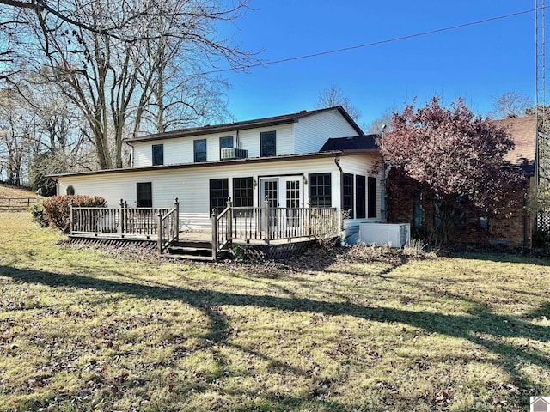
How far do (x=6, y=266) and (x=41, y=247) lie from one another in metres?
3.39

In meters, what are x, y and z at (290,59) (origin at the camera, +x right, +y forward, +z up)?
(0.55, 14.00, 5.33)

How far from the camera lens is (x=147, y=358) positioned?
400cm

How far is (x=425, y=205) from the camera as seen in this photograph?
1331 cm

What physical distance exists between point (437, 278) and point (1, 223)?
20.6 meters

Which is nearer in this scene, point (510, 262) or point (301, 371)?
point (301, 371)

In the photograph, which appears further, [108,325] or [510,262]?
[510,262]

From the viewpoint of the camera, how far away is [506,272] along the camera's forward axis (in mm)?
8906

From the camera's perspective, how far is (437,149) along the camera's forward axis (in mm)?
11281

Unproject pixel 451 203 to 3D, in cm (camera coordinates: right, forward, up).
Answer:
(563, 1227, 7)

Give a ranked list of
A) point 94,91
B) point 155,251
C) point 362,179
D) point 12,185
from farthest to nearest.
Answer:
point 12,185 → point 94,91 → point 362,179 → point 155,251

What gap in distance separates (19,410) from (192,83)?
2556cm

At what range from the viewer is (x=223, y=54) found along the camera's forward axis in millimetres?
7215

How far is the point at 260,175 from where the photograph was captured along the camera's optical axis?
1394 cm

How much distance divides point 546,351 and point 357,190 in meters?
9.58

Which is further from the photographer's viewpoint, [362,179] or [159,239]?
[362,179]

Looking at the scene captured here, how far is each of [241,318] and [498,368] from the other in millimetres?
3060

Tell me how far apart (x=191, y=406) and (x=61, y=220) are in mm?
14821

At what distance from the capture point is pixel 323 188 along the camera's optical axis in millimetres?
12758

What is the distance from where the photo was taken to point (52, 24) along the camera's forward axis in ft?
25.9

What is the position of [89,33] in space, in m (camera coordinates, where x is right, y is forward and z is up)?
(-4.16, 8.64, 3.87)

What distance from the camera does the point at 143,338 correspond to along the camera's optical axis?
456 cm

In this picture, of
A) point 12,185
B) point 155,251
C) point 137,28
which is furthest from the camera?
point 12,185
